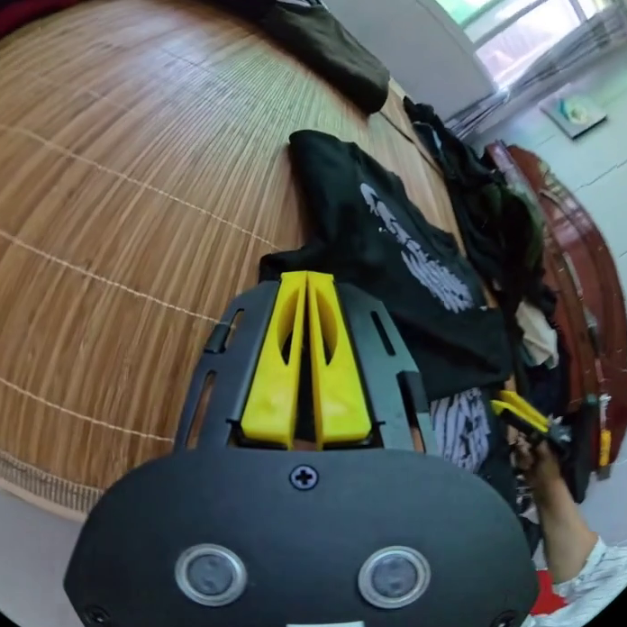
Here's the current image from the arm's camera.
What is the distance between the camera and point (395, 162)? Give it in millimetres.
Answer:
Approximately 464 mm.
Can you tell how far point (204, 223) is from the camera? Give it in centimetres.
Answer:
Roughly 16.4 cm.
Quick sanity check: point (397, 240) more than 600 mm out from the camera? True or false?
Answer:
False
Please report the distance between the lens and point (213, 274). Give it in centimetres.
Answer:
Approximately 16.0 cm.
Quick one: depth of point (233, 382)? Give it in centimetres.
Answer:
It's 7.4 cm away.
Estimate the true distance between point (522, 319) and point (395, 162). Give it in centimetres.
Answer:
Approximately 72.6 cm.
